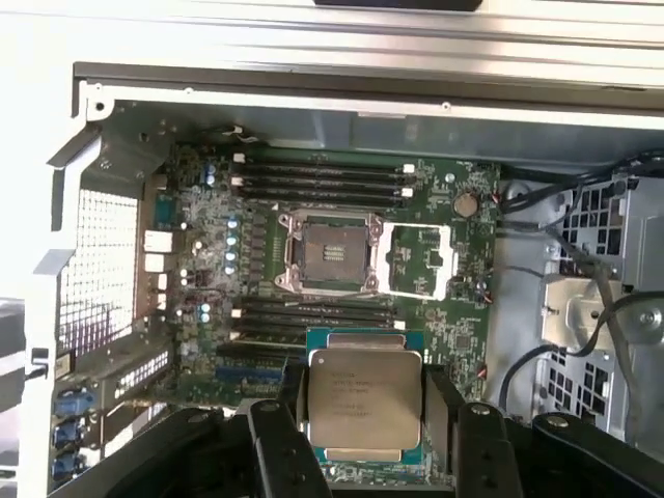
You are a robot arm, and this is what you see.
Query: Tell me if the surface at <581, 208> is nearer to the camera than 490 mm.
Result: yep
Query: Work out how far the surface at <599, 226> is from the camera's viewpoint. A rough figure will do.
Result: 322 mm
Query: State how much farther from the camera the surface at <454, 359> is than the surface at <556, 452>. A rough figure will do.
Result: 274 mm
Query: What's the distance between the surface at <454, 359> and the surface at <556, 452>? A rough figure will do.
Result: 284 mm
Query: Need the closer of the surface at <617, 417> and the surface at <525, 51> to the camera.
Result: the surface at <617, 417>
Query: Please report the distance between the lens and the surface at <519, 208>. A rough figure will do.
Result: 380 mm
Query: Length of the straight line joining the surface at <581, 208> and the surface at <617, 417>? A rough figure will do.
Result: 167 mm
